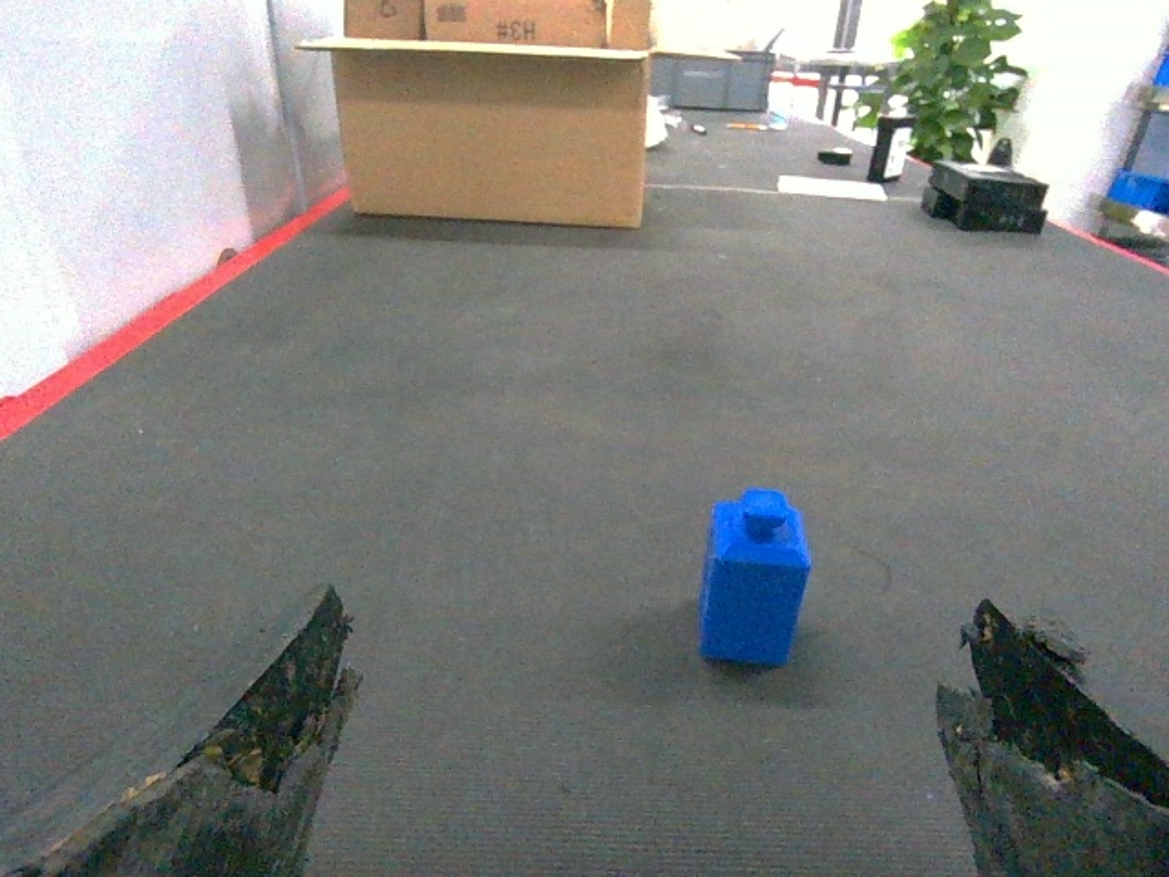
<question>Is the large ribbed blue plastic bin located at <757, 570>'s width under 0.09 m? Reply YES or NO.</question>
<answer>YES.</answer>
